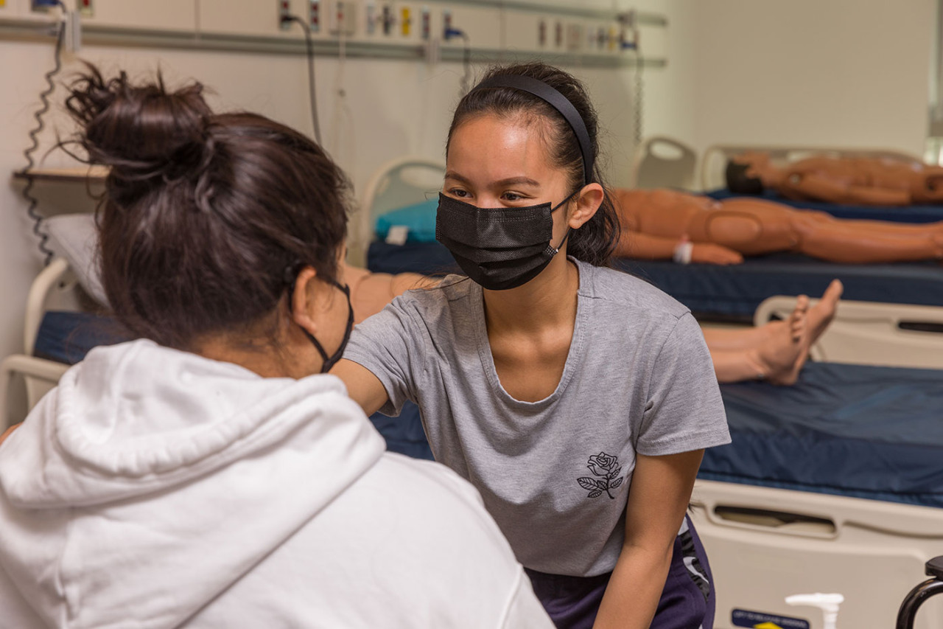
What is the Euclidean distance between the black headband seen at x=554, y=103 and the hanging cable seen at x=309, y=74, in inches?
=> Approximately 80.7 inches.
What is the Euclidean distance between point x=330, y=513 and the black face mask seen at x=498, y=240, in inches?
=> Approximately 18.6 inches.
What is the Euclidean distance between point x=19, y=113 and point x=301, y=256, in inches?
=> Approximately 67.5 inches.
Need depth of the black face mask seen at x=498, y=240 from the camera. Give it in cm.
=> Approximately 145.3 centimeters.
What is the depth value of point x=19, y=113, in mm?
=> Approximately 2650 millimeters.
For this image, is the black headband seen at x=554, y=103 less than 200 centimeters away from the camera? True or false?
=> True.
